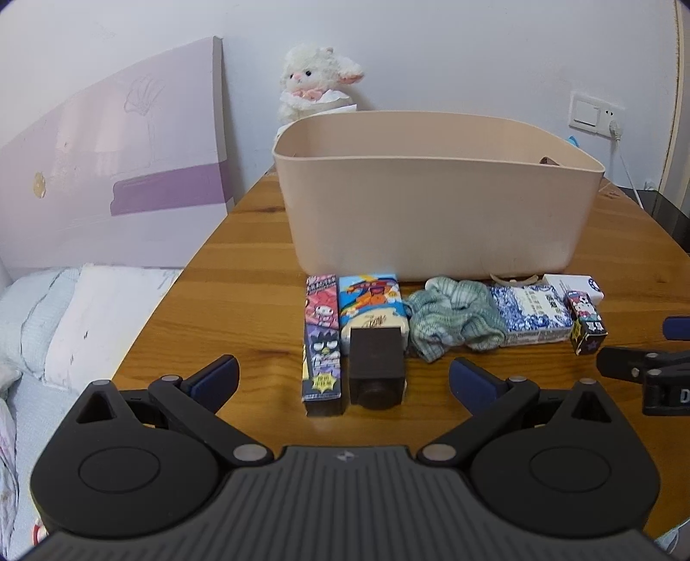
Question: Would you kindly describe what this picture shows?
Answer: A robot gripper faces a wooden table holding a large beige bin, with several small packages and a crumpled cloth in front of it and a white plush toy behind it.

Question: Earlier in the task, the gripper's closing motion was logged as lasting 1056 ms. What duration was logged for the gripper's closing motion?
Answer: The gripper's closing motion was logged as lasting 1056 ms.

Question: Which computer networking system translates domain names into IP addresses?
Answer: The Domain Name System (DNS)

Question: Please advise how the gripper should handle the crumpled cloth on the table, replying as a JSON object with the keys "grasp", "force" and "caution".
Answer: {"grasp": "pinch a raised fold from above", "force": "gentle but firm enough to prevent slipping", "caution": "avoid catching the neighbouring boxes"}

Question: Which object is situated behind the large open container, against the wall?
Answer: A white plush toy

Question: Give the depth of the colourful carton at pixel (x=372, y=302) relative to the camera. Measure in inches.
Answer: roughly 9.3 inches

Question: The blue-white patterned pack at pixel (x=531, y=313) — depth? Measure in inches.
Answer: roughly 8.5 inches

